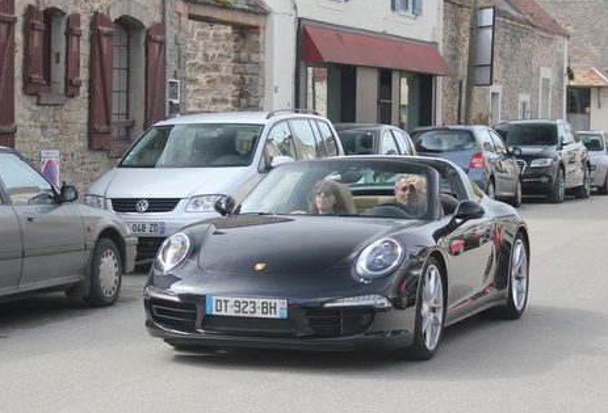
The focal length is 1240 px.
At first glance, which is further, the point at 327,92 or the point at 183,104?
the point at 327,92

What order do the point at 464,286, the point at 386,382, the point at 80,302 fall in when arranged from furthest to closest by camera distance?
the point at 80,302, the point at 464,286, the point at 386,382

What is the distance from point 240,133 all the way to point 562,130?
14347 millimetres

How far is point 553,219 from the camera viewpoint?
71.2 ft

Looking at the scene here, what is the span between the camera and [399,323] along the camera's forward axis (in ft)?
24.8

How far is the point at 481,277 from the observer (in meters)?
9.31

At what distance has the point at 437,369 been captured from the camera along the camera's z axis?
780 centimetres

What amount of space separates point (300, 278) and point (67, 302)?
436cm

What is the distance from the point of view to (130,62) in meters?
21.3

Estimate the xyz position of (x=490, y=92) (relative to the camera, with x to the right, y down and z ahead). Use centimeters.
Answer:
(613, -376, 4092)

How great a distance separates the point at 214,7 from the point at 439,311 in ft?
53.3

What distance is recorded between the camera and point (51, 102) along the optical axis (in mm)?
18369

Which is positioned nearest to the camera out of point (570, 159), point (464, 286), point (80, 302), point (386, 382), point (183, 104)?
point (386, 382)

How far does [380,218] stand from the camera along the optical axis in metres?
8.55

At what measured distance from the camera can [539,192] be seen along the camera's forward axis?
88.5 ft

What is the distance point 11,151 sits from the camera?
10028mm

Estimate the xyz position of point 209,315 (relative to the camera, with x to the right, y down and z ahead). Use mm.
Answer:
(-583, 673, 7621)

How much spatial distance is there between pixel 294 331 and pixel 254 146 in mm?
7232

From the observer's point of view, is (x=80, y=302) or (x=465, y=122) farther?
(x=465, y=122)

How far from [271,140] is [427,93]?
70.7ft

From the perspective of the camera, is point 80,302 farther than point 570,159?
No

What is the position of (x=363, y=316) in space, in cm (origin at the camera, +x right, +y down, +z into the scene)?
(36, 67, 748)

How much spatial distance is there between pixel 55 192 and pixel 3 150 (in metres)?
0.61
